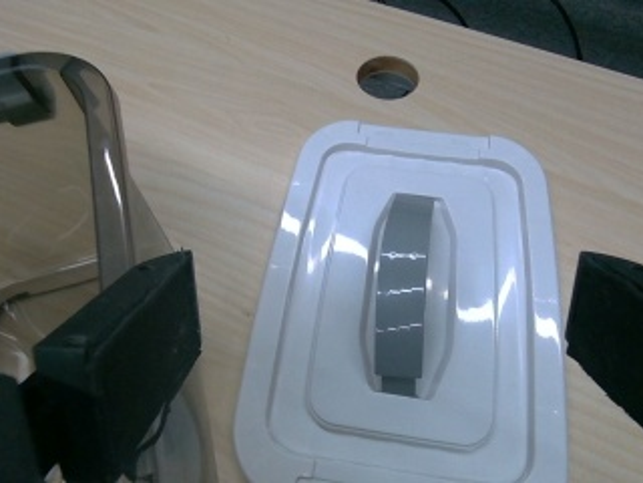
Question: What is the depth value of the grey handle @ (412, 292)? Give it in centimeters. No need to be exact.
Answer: 22

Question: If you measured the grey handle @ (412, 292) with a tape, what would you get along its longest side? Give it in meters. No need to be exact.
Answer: 0.12

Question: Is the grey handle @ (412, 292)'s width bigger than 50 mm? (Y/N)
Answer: N

